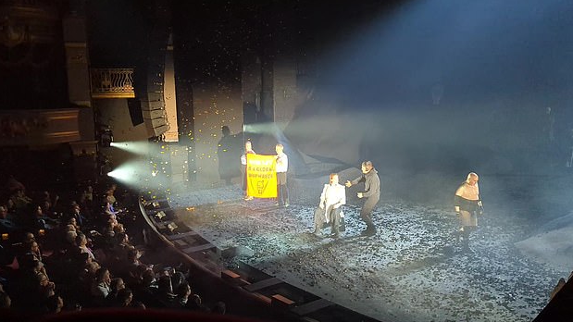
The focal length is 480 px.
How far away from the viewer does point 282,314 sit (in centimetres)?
761

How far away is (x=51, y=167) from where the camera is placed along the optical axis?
1424cm

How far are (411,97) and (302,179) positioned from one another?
6393mm

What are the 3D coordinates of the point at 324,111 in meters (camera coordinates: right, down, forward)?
(1.53, -2.00, 19.49)

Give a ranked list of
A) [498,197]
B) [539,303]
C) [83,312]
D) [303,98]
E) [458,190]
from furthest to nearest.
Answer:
[303,98]
[498,197]
[458,190]
[539,303]
[83,312]

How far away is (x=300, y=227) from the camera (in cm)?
1282

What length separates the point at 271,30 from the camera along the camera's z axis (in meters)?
18.0

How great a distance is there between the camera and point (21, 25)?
13164mm

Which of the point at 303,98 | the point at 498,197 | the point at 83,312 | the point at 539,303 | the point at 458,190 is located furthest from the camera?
the point at 303,98

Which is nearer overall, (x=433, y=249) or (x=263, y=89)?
(x=433, y=249)

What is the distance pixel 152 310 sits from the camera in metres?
1.26

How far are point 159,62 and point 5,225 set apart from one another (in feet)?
30.3

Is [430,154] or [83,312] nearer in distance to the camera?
[83,312]

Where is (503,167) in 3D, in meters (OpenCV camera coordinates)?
(8.39, 0.27, 18.66)

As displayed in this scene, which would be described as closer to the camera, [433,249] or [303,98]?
[433,249]

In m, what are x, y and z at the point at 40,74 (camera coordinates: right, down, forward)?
(-7.09, -2.49, 13.94)

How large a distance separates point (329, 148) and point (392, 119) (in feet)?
10.3

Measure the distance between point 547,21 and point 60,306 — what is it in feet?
62.0

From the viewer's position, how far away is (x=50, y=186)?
14197 millimetres

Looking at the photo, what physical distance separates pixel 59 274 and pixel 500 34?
17.8 meters

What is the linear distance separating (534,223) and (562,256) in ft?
8.76

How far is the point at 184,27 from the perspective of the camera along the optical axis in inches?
651

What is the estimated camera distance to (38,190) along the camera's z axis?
1370cm
